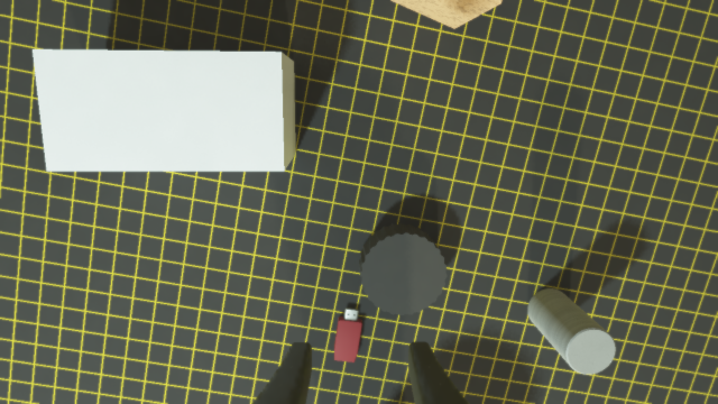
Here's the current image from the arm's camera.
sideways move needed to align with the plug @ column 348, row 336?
left 7 millimetres
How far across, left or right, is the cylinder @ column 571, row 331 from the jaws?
right 112 millimetres
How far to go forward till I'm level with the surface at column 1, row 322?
~148 millimetres
